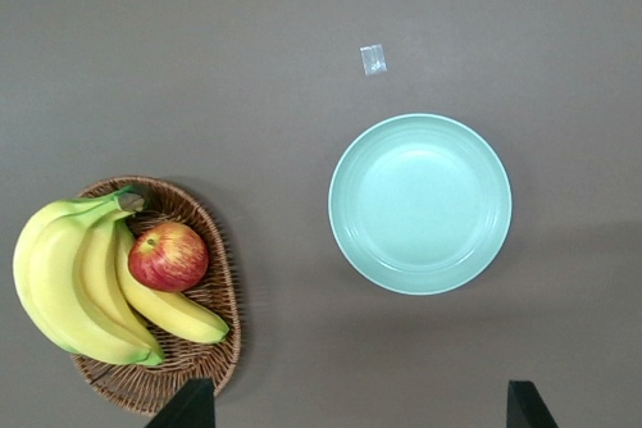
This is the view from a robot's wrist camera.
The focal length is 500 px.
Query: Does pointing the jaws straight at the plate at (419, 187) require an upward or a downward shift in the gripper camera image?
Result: up
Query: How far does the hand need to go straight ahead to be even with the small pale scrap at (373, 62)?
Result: about 40.1 centimeters
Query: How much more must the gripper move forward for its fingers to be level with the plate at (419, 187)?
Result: about 39.6 centimeters
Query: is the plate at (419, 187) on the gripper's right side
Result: yes
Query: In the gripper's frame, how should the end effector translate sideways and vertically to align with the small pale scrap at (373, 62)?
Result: left by 1.3 centimeters / up by 18.3 centimeters
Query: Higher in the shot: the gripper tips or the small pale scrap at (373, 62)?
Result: the small pale scrap at (373, 62)
